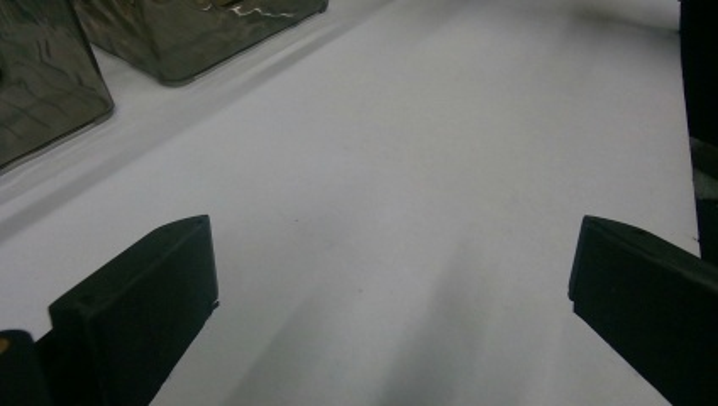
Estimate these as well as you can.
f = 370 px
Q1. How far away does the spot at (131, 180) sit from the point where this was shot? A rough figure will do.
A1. 0.15 metres

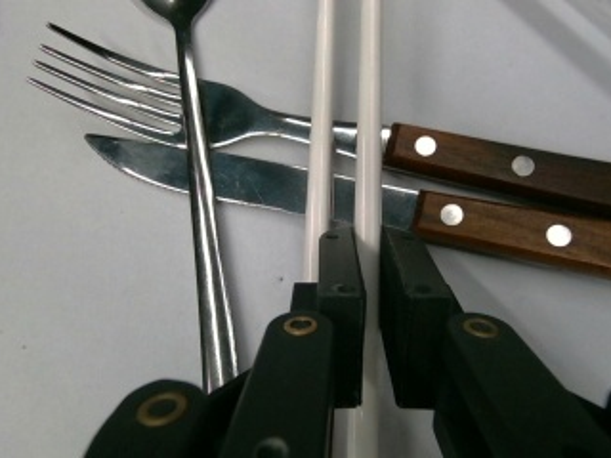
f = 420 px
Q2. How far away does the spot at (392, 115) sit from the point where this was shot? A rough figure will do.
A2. 0.13 metres

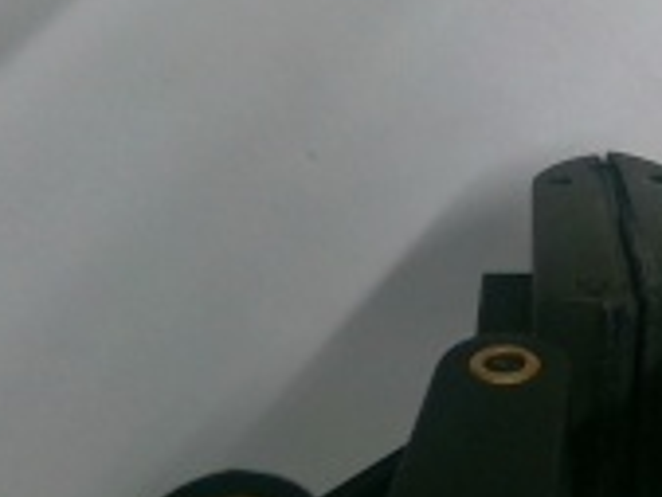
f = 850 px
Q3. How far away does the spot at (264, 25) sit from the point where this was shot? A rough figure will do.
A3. 0.12 metres

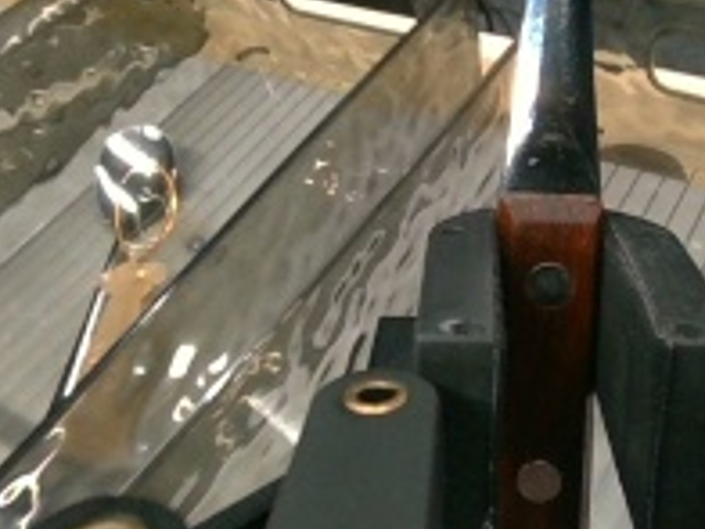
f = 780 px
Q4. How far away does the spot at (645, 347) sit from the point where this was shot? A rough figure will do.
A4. 0.07 metres

